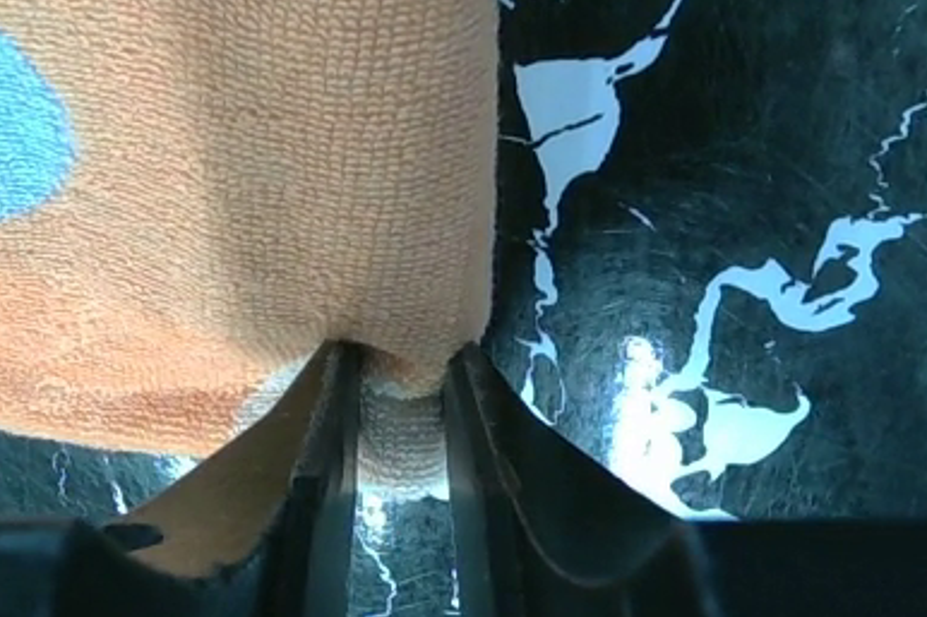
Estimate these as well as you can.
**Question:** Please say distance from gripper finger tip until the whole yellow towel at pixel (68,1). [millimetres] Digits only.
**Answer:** 72

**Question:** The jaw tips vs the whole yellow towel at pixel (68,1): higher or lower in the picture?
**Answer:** lower

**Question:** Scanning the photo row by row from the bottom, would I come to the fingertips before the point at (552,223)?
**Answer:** yes

